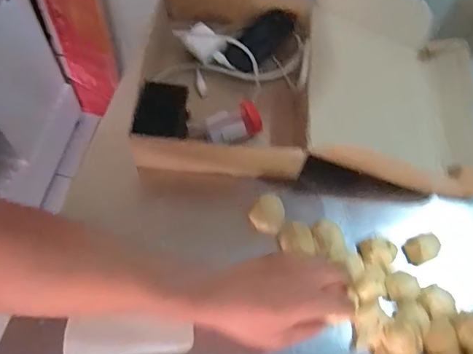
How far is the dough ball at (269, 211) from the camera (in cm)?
54.8
